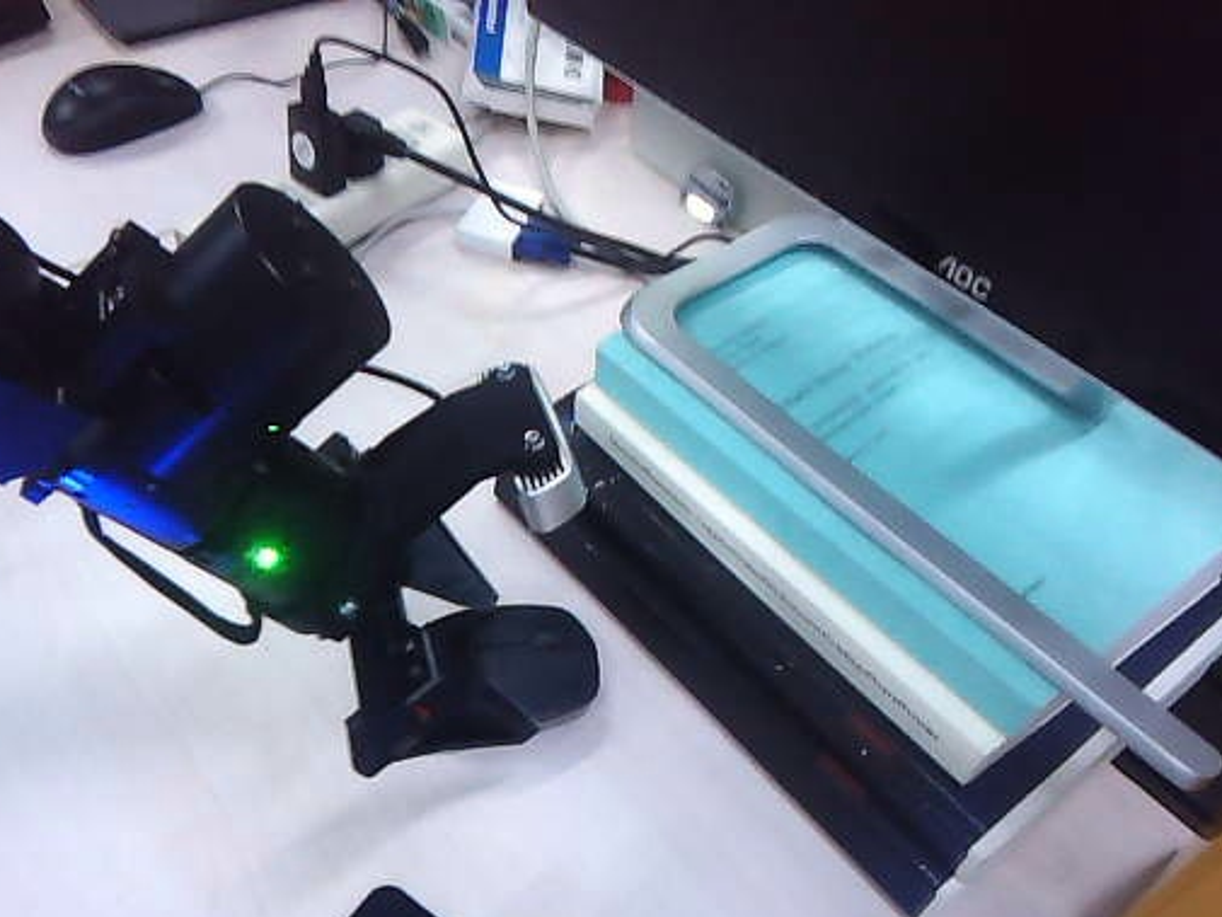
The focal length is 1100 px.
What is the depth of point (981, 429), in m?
0.490
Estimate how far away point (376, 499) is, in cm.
39.1
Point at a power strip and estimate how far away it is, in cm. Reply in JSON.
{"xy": [373, 199], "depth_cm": 69.7}
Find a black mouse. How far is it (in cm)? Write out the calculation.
Pixel: (110, 107)
Endpoints: (41, 127), (181, 80)
Size in pixels = √((181 − 41)² + (127 − 80)²) = 148 px
Physical size ≈ 10.0 cm
Distance = focal length × physical size ÷ size in pixels = 1100 × 10.0 ÷ 148 = 74.3 cm
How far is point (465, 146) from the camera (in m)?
0.763
